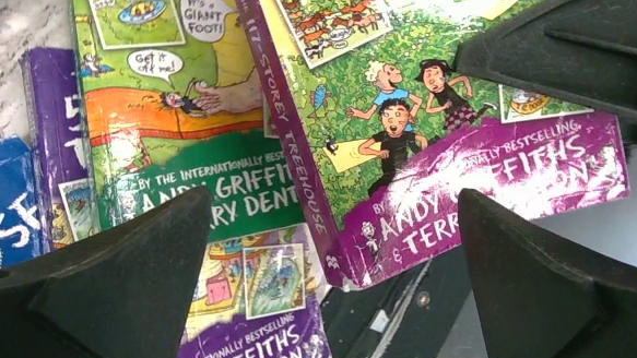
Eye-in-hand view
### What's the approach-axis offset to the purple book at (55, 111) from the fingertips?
5.5 cm.

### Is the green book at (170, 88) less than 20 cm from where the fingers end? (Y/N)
Y.

